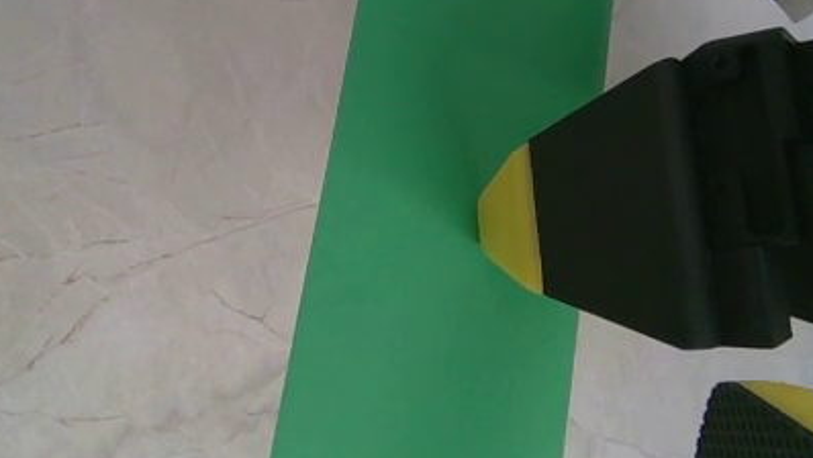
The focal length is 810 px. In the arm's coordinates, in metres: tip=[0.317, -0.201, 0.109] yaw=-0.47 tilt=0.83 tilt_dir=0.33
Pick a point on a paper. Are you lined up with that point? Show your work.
Paper: pixel (446, 305)
Going straight down, the gripper lands at: (37, 328)
Error right in the image ≈ 0.119 m
Error up in the image ≈ -0.004 m
Image right, in the arm's axes = (cos(yaw), sin(yaw)) = (cos(-0.47), sin(-0.47)) = (0.892, -0.453)
Image up, in the arm's axes = (-sin(yaw), cos(yaw)) = (0.453, 0.892)
Move = error right × image right + error up × image up = 0.119 × (0.892, -0.453) + (-0.004) × (0.453, 0.892) = (0.104, -0.057) m
Goal = tip + move = (0.317, -0.201) + (0.104, -0.057) = (0.421, -0.258) m
Distance to move = √(0.104² + (-0.057)²) = 0.119 m
Lined up (within 0.02 m)? 0.119 ≥ 0.02, so no
